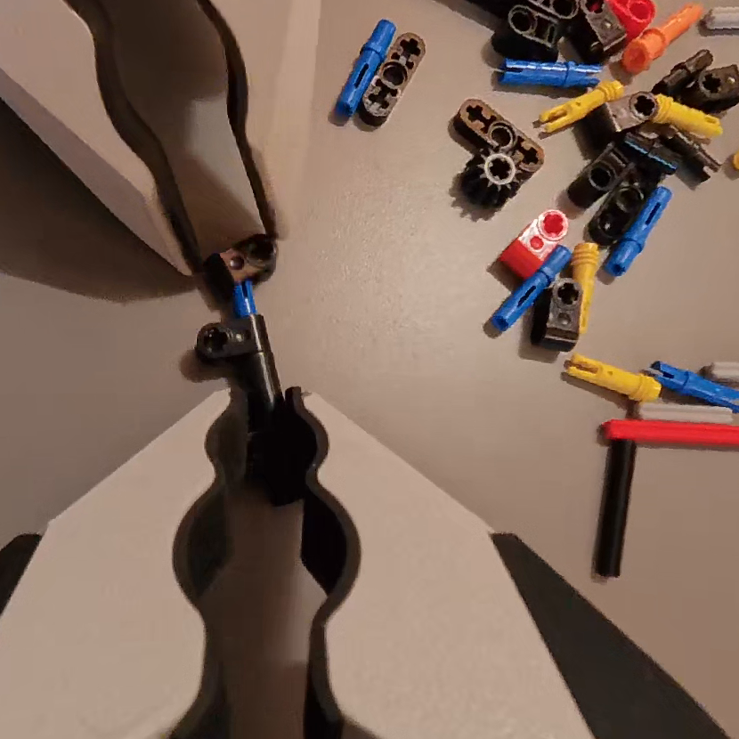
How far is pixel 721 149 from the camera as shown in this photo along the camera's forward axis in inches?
8.01

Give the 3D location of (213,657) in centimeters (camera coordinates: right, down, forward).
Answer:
(-1.7, 3.1, 7.2)

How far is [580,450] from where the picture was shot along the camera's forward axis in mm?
173

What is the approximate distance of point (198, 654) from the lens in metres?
0.072

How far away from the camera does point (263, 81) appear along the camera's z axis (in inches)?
5.17

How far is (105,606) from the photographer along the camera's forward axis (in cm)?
7.6

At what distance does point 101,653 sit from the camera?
0.070 metres

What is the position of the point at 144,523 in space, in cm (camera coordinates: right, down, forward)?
(-3.0, 2.1, 9.0)

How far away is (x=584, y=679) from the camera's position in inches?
2.96

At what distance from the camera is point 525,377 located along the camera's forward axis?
173 mm

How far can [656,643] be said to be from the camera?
0.166 metres
